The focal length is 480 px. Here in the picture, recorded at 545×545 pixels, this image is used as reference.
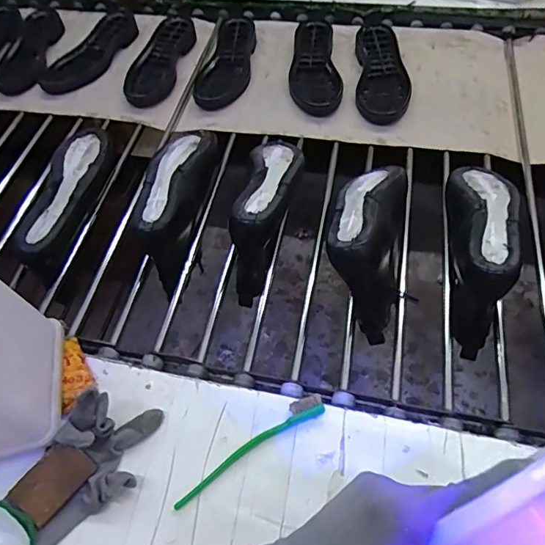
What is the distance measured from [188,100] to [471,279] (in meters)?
0.611

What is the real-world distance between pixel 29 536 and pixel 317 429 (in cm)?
28.9

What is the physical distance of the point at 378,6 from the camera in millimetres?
988

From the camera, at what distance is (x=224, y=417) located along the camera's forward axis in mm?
509

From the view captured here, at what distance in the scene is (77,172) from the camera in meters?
0.693

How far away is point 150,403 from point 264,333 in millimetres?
287

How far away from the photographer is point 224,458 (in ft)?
1.584

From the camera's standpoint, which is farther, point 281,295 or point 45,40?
point 45,40

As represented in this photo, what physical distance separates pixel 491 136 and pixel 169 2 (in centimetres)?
77.2

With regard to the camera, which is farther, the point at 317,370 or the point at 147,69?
the point at 147,69

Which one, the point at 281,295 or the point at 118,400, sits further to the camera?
the point at 281,295

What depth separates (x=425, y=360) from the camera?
745 mm

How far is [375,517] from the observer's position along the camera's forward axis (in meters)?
0.259

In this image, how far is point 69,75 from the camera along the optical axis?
95.8 centimetres

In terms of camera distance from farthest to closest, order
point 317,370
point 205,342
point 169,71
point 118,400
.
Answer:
point 169,71 > point 317,370 > point 205,342 > point 118,400

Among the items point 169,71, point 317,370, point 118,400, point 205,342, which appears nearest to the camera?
point 118,400

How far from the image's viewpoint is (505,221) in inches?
23.07

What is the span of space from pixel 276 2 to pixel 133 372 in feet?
2.821

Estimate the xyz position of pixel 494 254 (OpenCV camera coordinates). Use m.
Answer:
(0.253, -0.020, 0.549)

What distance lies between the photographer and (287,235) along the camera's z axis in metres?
0.880

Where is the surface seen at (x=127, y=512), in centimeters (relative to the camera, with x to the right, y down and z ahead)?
(-14.0, 23.1, 46.4)

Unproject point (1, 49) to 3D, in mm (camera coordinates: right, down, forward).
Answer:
(-585, -481, 1035)

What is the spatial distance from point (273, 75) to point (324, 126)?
17.6 centimetres
